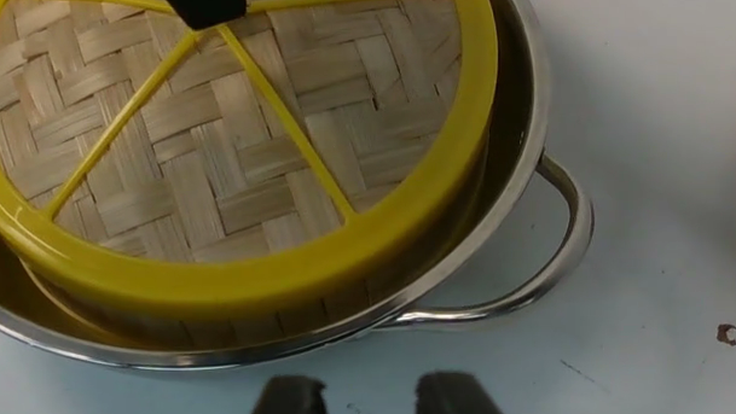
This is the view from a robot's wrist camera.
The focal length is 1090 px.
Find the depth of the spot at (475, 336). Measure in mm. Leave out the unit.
473
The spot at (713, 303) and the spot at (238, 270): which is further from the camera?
spot at (713, 303)
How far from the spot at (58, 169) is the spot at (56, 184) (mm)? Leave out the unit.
6
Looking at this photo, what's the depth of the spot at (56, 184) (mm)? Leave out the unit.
415
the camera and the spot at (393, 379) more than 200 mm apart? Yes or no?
yes
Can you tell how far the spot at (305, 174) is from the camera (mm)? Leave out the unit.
412
